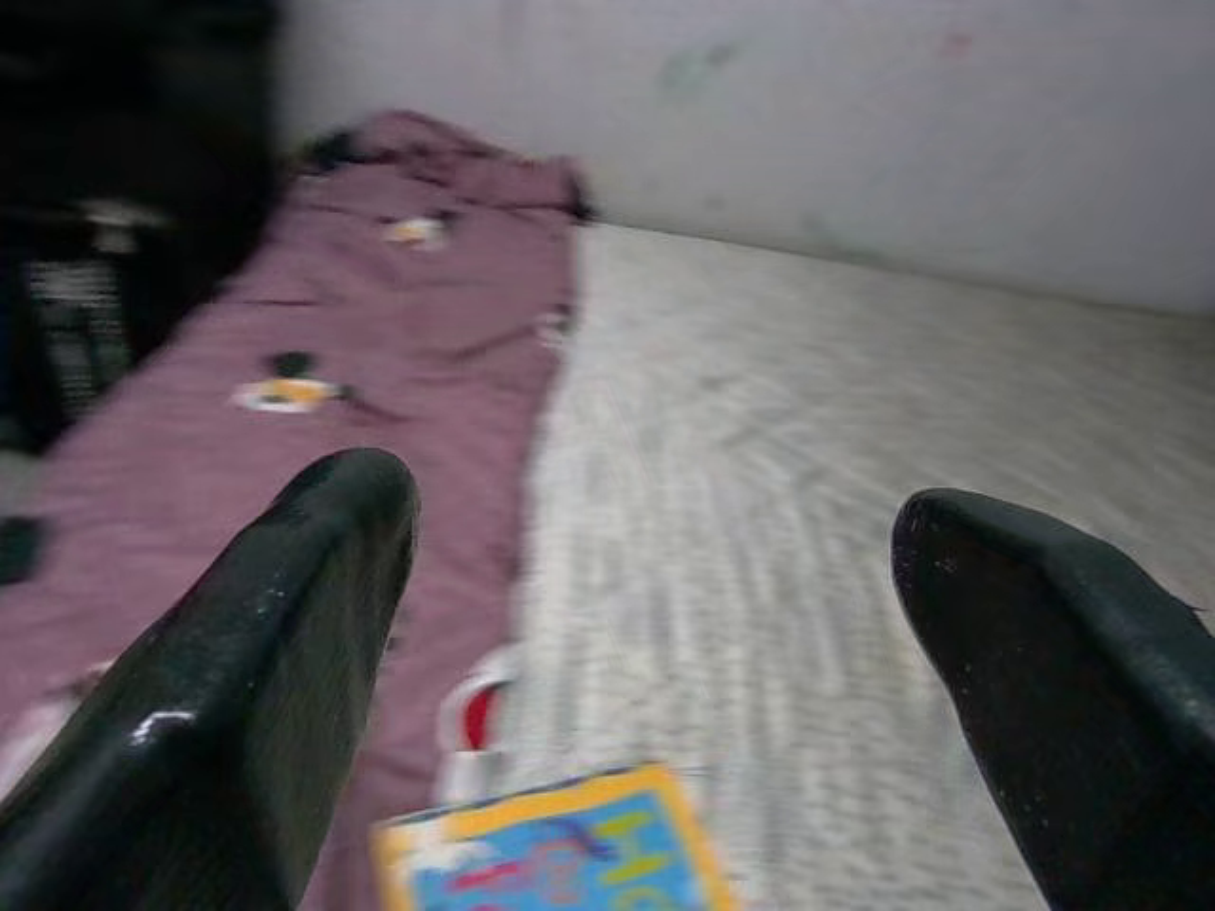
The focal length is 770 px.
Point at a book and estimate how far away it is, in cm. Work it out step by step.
Pixel: (553, 849)
Endpoints: (378, 836), (707, 836)
Apparent span = 707 - 378 = 329 px
Real span ≈ 19.6 cm
Distance from the camera = focal length · real span / apparent span = 770 · 19.6 / 329 = 45.9 cm
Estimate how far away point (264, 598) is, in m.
0.065
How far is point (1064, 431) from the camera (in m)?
1.027
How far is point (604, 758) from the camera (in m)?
0.516
